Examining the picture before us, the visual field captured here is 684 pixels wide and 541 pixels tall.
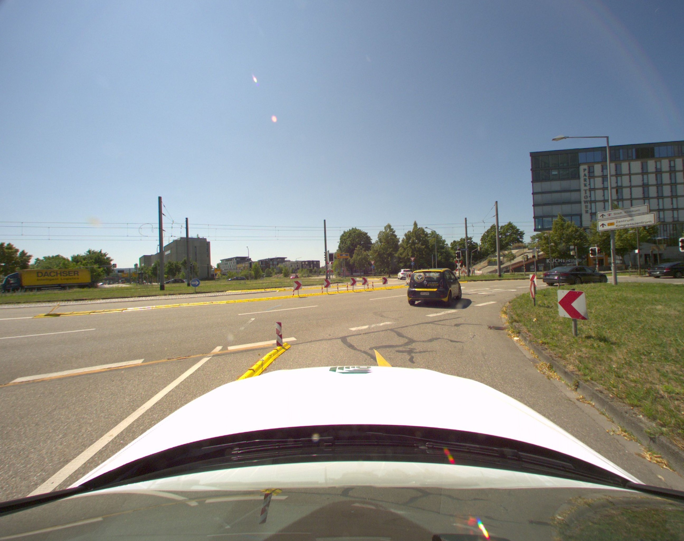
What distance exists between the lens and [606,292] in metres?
11.8

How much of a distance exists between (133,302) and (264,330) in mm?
12855

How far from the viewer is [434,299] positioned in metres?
9.26

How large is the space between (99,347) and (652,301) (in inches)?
647

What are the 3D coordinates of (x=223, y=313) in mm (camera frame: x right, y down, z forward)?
(-4733, 1676, 9822)

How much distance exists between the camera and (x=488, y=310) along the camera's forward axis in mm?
8810

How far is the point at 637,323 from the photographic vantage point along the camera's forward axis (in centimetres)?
569

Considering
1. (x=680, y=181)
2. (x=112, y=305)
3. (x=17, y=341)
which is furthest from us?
(x=680, y=181)

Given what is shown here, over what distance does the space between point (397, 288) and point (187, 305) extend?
13434 mm

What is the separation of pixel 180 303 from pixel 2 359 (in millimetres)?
8767

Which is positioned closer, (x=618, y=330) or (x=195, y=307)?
(x=618, y=330)

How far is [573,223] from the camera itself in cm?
4738

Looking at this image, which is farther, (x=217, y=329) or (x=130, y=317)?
(x=130, y=317)

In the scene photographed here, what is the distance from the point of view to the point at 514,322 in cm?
628

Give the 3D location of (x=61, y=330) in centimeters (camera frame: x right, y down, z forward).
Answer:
(-849, 179, 763)

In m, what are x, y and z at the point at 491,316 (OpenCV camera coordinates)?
(4.45, 1.42, 7.85)

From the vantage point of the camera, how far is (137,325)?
312 inches

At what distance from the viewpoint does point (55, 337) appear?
6.70m

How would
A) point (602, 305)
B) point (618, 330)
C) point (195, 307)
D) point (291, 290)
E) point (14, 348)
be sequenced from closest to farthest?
point (618, 330) → point (14, 348) → point (602, 305) → point (195, 307) → point (291, 290)

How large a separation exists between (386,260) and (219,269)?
52411 mm

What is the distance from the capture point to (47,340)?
6.46m

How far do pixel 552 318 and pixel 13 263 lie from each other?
247 ft

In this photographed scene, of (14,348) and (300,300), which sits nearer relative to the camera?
(14,348)
